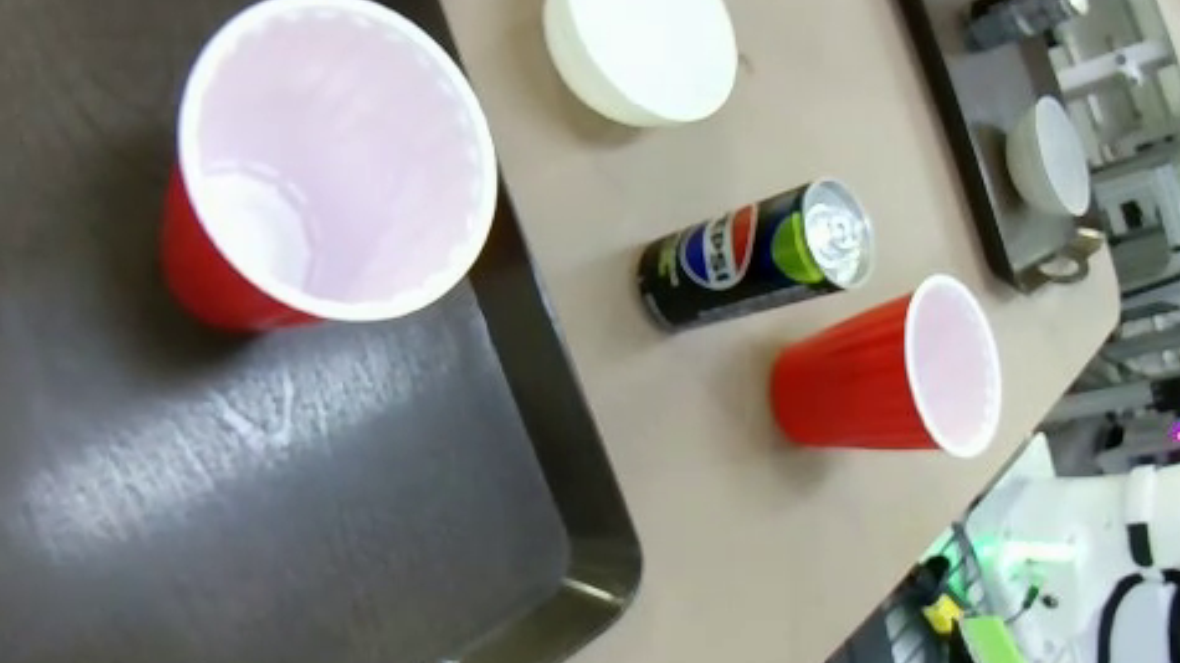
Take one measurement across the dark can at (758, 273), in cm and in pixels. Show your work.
True span ≈ 5.0 cm
Opposite edges: (742, 209), (768, 310)
Span in pixels = √((768 − 742)² + (310 − 209)²) = 104 px
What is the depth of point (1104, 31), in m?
2.502
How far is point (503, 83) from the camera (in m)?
0.442
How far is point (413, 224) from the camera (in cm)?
29.8
